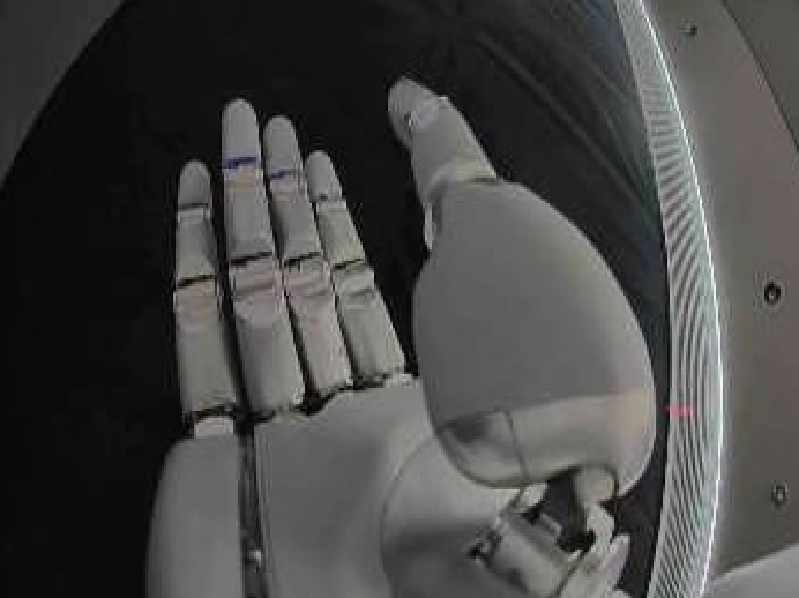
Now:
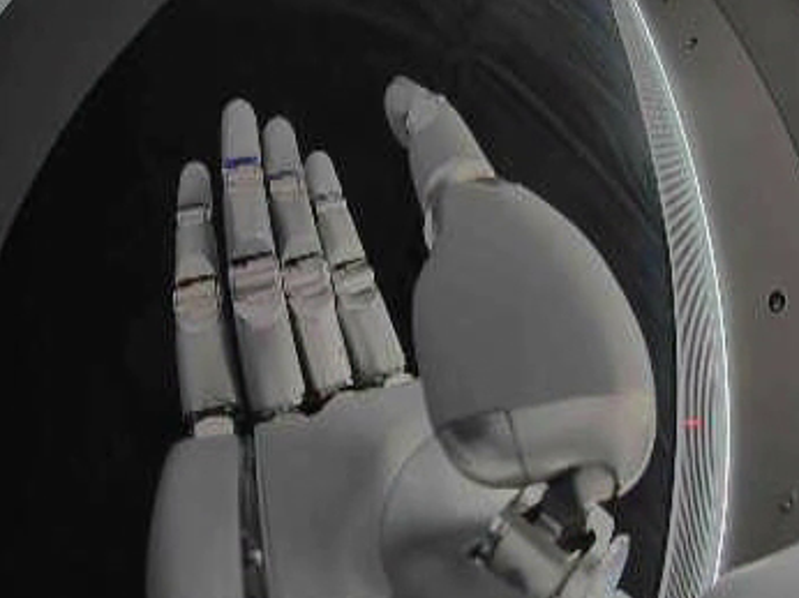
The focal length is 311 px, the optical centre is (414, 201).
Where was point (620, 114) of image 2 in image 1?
[618, 100]
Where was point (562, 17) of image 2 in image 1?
[561, 0]
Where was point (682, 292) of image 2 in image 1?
[678, 283]
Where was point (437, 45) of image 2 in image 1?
[434, 24]
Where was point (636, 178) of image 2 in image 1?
[635, 167]
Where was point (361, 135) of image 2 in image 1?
[355, 113]
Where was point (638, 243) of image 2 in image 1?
[634, 231]
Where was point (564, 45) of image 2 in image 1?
[563, 28]
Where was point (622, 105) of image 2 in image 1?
[620, 91]
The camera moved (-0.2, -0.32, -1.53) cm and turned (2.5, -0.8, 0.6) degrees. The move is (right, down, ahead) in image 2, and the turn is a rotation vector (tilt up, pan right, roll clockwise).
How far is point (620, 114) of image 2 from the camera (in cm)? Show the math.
In image 1: (618, 100)
Lens distortion: too large to triangulate
Estimated depth ≈ 147.5 cm
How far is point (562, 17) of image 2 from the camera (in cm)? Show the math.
In image 1: (561, 0)
Lens distortion: too large to triangulate
Estimated depth ≈ 152.0 cm
